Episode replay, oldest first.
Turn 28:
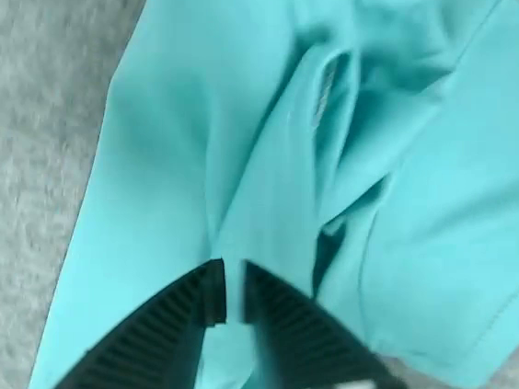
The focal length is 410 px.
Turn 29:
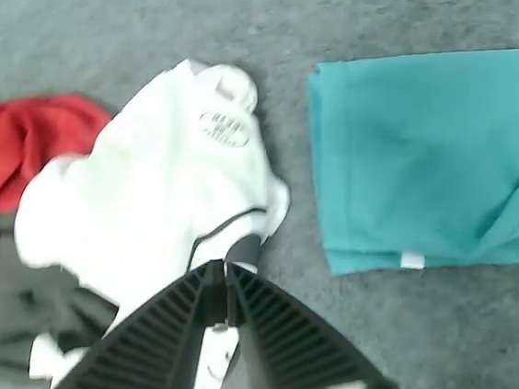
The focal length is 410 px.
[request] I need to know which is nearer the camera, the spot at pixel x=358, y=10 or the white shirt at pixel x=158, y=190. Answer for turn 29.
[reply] The closer one is the white shirt at pixel x=158, y=190.
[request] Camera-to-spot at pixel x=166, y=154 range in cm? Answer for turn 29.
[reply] Approximately 23.6 centimetres.
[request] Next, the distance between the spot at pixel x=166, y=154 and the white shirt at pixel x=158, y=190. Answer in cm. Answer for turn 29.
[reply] It comes to 2.3 centimetres.
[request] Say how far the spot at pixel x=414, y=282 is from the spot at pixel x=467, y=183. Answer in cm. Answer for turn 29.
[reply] 7.5 centimetres
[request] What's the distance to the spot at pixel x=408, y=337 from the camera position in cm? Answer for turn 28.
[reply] 17.7 centimetres, roughly.
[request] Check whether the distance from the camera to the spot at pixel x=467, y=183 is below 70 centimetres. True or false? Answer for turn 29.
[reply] True.
